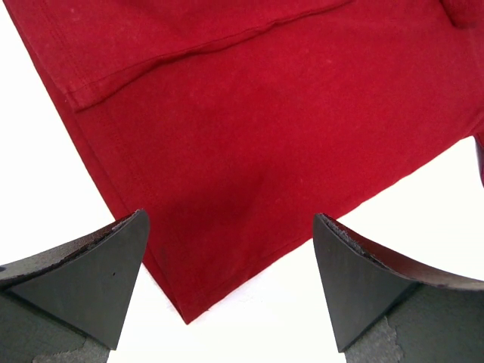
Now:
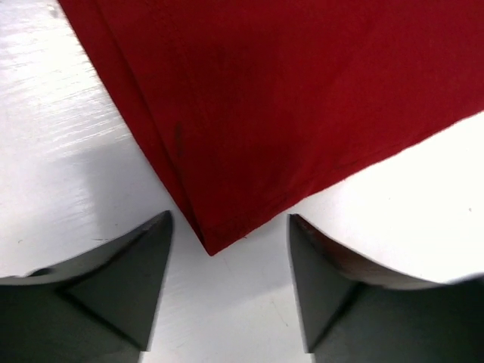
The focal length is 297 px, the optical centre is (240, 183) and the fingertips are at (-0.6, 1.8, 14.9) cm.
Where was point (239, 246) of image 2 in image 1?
[206, 317]
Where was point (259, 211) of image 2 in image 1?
[214, 292]
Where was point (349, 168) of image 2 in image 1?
[269, 258]
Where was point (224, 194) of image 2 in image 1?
[190, 282]
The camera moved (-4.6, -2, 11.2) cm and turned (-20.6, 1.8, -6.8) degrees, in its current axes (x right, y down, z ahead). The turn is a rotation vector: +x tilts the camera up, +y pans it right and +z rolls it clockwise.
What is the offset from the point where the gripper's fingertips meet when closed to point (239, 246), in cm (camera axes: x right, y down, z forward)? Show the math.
Match in image 1: (206, 317)
Lens distortion: small
Corrected for the turn = (206, 317) rotated by (20.6, -1.8, 6.8) degrees = (191, 198)
Shift in x = 191 - 239 = -48 px
Pixels from centre = 191 - 240 = -49 px
Depth = (focal length * move right - pixels from centre * move ahead) / shift = (297 * (-4.6) - (-49) * 11.2) / (-48) = (-1366.2 - (-548.8)) / (-48) = -817.4 / (-48) = 17.0 cm
Right of the camera = (x - centre x) * depth / focal length = (239 - 240) * 17.0 / 297 = -0.1 cm
Down from the camera = (y - centre y) * depth / focal length = (246 - 183) * 17.0 / 297 = 3.6 cm
From the fingertips = (right, down, depth) - fingertips = (-0.1, 3.6, 17.0) - (-0.6, 1.8, 14.9) = (0.5, 1.8, 2.1) cm
If I closed now, would that point be between the fingertips? no
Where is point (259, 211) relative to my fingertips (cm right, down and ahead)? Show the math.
Match in image 1: (214, 292)
Lens distortion: small
Corrected for the turn = (214, 292) rotated by (20.6, -1.8, 6.8) degrees = (200, 177)
Shift in x = 200 - 259 = -59 px
Pixels from centre = 200 - 240 = -40 px
Depth = (focal length * move right - pixels from centre * move ahead) / shift = (297 * (-4.6) - (-40) * 11.2) / (-59) = (-1366.2 - (-448)) / (-59) = -918.2 / (-59) = 15.6 cm
Right of the camera = (x - centre x) * depth / focal length = (259 - 240) * 15.6 / 297 = 1.0 cm
Down from the camera = (y - centre y) * depth / focal length = (211 - 183) * 15.6 / 297 = 1.5 cm
From the fingertips = (right, down, depth) - fingertips = (1.0, 1.5, 15.6) - (-0.6, 1.8, 14.9) = (1.6, -0.3, 0.7) cm
If I closed now, would that point be between the fingertips? maybe
